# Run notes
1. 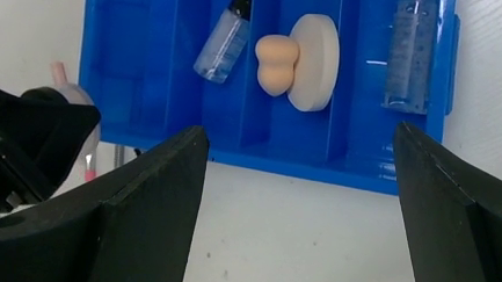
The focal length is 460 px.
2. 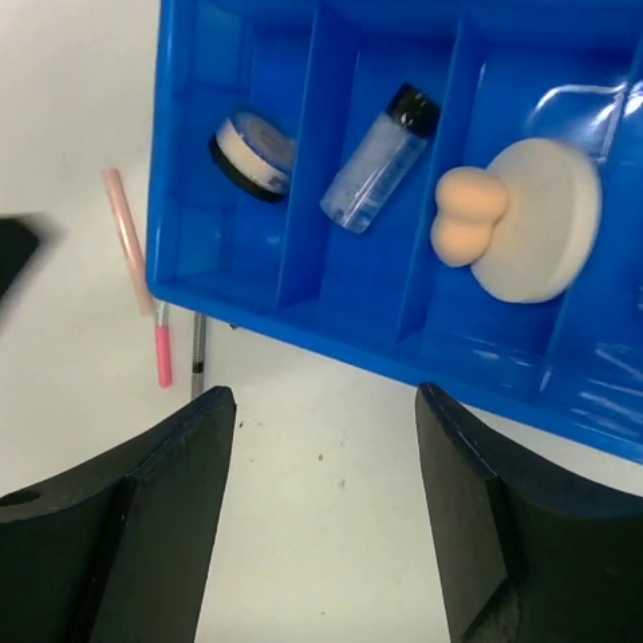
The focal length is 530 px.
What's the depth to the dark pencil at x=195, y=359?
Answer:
0.451 metres
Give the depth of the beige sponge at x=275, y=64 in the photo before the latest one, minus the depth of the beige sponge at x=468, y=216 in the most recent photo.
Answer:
0.131 metres
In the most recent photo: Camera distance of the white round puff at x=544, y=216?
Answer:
0.259 metres
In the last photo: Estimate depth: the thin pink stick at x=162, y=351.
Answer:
0.468 metres
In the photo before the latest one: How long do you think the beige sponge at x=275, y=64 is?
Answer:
0.055 metres
